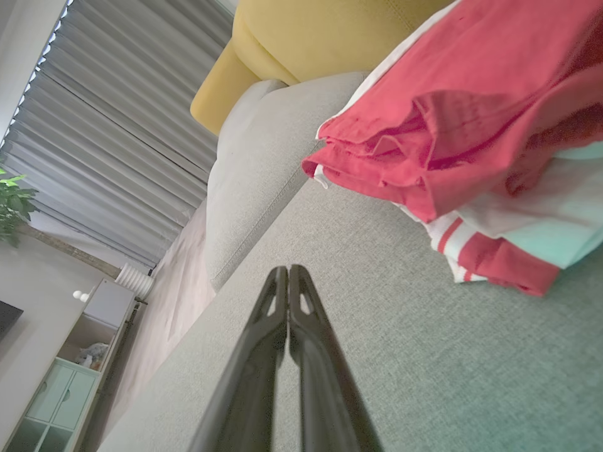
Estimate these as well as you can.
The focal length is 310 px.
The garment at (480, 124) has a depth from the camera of 4.1 in.
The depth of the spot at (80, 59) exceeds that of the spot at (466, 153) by 110.4 in.
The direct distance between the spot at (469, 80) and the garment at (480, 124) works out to 0.9 in.
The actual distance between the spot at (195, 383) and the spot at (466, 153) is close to 12.4 in.
